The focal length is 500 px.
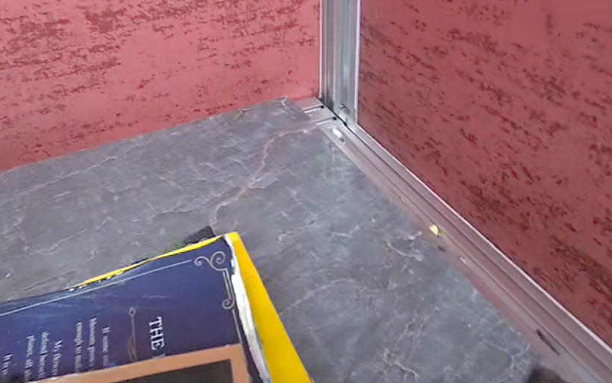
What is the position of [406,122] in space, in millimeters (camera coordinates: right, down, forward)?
(102, -69, 521)

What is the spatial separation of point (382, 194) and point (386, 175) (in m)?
0.058

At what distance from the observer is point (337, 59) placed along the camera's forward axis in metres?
0.564

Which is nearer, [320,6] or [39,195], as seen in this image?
[39,195]

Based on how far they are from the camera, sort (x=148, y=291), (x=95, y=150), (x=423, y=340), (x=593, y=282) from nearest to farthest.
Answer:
1. (x=148, y=291)
2. (x=423, y=340)
3. (x=593, y=282)
4. (x=95, y=150)

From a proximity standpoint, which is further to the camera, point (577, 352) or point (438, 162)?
point (438, 162)

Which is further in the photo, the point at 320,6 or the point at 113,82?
the point at 320,6

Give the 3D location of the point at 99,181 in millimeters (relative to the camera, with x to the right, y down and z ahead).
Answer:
(-190, -10, 444)

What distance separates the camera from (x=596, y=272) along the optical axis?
36.8 centimetres

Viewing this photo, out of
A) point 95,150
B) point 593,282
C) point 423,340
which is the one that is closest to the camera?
point 423,340

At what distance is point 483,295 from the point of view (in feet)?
1.179

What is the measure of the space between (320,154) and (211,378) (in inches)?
11.20

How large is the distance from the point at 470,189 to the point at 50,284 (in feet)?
1.146

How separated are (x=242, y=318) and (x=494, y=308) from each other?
0.566ft

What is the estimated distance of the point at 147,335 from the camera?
251mm

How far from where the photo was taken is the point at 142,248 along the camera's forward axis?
0.379 m

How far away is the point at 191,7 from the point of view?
477 millimetres

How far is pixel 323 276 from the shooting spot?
35.8cm

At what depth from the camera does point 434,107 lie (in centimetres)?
47.3

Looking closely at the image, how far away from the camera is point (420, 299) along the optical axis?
34.4 cm

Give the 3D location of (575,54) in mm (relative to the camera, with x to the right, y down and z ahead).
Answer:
(172, -84, 328)

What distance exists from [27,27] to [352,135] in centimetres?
34.1

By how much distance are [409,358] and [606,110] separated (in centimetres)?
18.6
